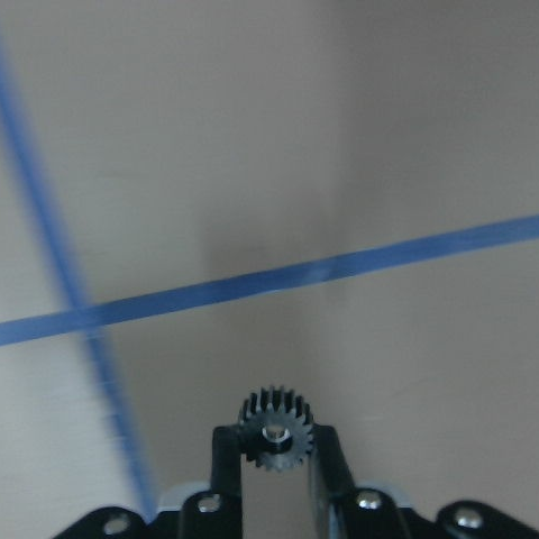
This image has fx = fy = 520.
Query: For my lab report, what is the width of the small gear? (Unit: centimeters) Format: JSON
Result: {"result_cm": 2.0}
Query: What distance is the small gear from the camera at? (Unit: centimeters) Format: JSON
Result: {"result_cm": 14.7}
